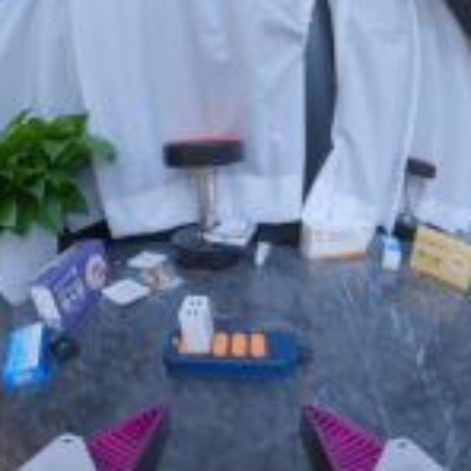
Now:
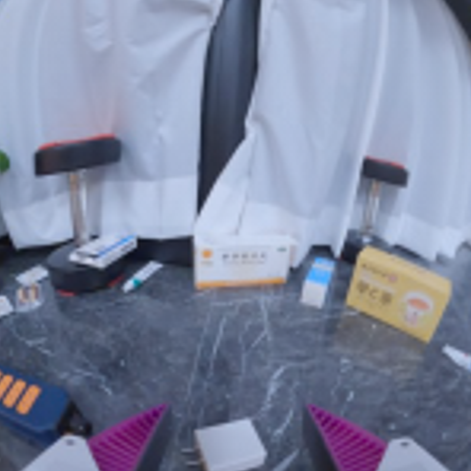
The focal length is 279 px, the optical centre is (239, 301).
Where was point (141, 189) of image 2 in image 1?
[253, 183]
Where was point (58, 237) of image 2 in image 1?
[166, 224]
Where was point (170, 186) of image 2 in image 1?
[284, 181]
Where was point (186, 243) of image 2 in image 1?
[295, 226]
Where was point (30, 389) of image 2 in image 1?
[253, 338]
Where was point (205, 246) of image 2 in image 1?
[317, 227]
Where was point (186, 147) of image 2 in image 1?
[295, 152]
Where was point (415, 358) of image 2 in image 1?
[461, 298]
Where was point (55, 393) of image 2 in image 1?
[277, 334]
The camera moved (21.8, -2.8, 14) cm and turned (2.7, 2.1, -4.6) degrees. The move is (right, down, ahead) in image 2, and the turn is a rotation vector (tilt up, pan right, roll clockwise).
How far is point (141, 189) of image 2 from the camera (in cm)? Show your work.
In image 1: (253, 183)
Lens distortion: too large to triangulate
Estimated depth ≈ 46.7 cm
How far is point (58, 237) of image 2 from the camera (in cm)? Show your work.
In image 1: (166, 224)
Lens distortion: too large to triangulate
Estimated depth ≈ 52.4 cm
